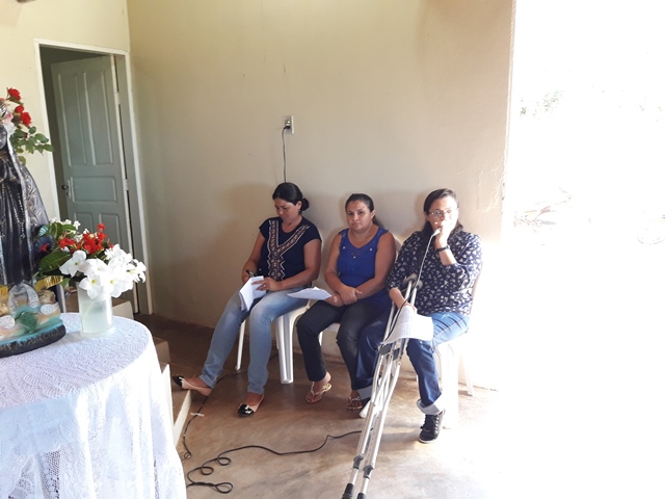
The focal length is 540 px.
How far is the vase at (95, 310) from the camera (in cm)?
213.6
